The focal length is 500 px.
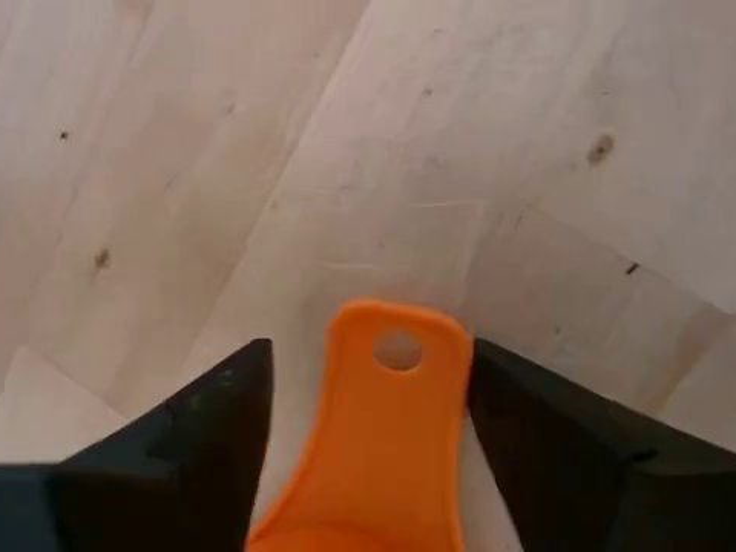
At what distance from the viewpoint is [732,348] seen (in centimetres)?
8.8

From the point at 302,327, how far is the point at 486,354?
3.6 centimetres

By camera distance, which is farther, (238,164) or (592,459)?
(238,164)

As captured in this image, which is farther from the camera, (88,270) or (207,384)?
(88,270)

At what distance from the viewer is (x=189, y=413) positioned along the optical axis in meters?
0.069

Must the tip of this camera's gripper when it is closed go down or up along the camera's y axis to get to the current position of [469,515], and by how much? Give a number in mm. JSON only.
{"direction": "down", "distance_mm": 27}

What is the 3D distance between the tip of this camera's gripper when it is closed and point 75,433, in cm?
7.2

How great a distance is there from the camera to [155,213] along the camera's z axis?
103 mm

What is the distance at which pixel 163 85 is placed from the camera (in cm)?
9.9

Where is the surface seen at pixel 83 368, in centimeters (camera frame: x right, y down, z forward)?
(-6.5, 2.1, 10.7)

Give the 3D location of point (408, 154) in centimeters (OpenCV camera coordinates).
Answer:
(0.7, -2.2, 9.3)

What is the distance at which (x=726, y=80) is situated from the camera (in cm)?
8.3

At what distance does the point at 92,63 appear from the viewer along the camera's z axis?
101 millimetres

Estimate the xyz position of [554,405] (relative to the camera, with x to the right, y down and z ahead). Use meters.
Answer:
(0.027, 0.019, 0.075)

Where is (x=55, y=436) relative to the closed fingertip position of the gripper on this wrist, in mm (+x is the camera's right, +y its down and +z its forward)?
(-75, 18, 2)

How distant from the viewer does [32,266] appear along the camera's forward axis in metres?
0.109

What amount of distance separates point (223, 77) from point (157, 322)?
2.12 inches

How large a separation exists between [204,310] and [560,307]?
0.071 metres

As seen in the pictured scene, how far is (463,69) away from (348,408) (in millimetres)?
66

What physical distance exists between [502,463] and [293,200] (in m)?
0.063

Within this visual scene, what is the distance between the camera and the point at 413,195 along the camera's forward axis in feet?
0.307

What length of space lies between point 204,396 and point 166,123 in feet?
0.192

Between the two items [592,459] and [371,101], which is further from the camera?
[371,101]

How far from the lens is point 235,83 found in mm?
96

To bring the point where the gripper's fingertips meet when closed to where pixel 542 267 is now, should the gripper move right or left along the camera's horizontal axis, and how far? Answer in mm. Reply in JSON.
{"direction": "right", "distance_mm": 30}
